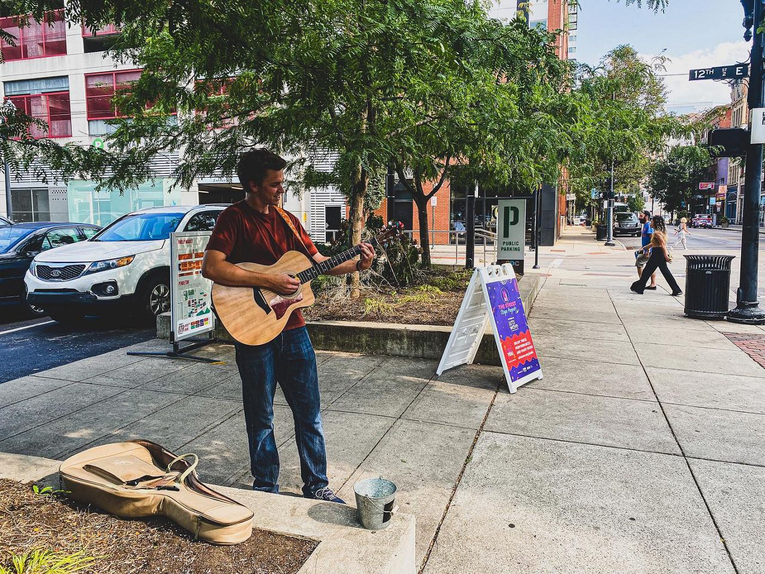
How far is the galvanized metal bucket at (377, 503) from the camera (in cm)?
253.1
